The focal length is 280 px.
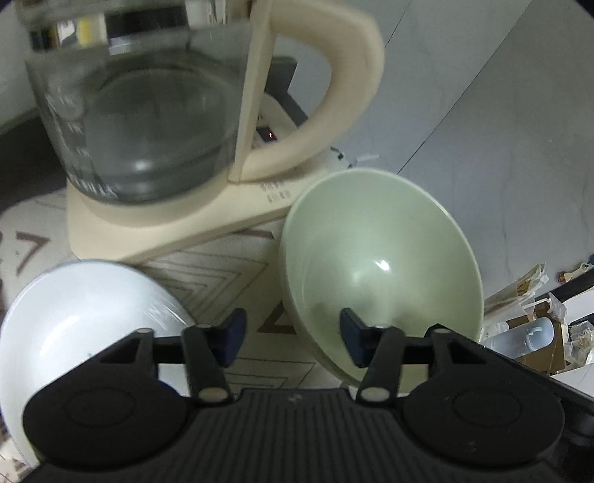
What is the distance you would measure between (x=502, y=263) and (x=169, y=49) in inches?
32.78

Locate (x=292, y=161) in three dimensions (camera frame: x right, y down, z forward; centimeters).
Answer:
(-0.1, -5.6, 17.5)

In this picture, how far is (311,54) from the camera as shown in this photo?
306mm

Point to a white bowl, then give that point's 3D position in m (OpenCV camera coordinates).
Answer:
(74, 323), at (-0.137, 0.048, 0.128)

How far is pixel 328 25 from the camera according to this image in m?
0.093

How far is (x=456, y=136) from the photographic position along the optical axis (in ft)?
2.046

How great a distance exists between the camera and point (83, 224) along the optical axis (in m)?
0.144

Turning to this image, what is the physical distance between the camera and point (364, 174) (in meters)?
0.180

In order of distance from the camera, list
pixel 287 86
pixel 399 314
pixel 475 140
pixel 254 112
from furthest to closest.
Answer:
pixel 475 140
pixel 287 86
pixel 399 314
pixel 254 112

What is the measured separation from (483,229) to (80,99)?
83.8cm

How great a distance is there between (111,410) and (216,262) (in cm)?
14.1

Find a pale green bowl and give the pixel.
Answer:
[382,260]

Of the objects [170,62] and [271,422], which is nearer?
[271,422]

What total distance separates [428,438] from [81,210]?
0.698 ft

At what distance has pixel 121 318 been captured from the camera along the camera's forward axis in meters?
0.141

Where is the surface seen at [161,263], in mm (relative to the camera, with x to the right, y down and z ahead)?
(-89, 11, 172)

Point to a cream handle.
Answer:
[354, 68]

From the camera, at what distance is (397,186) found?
0.186 m

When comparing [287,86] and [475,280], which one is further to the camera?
[287,86]

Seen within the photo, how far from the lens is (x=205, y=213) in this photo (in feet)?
0.579
